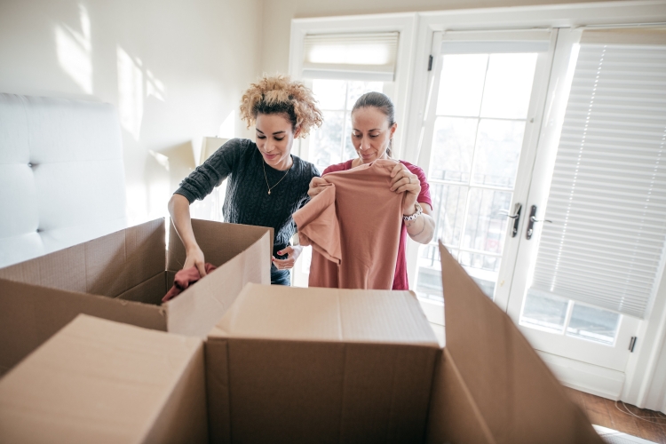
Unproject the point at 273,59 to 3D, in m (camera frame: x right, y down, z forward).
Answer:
(-0.47, -1.28, 2.63)

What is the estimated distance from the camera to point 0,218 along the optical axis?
3.47 feet

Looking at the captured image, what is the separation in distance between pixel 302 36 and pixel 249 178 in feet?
5.58

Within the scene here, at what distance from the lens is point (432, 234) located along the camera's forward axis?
117 cm

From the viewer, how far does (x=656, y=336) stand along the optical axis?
196 cm

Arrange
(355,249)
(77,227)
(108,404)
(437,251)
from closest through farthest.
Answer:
(108,404) < (355,249) < (77,227) < (437,251)

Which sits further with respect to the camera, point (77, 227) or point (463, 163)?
point (463, 163)

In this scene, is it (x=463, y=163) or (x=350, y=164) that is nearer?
(x=350, y=164)

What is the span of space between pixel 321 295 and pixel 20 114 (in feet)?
4.01

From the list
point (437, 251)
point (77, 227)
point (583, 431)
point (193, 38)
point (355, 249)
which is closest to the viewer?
point (583, 431)

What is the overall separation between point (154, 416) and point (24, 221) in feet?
3.94

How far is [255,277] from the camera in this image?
698 millimetres

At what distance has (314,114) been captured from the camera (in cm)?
130

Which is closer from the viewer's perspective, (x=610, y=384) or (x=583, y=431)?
(x=583, y=431)

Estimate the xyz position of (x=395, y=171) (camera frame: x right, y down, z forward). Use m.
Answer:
(0.19, -0.16, 1.03)

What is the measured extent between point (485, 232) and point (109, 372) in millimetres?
2378

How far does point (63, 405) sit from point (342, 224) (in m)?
0.83

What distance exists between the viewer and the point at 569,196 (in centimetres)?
204

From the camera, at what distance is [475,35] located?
2111mm

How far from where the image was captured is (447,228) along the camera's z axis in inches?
95.9

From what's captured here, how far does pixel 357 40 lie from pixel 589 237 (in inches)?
77.3

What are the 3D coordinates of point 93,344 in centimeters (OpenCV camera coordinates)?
(-26, 14, 37)

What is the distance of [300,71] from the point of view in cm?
252
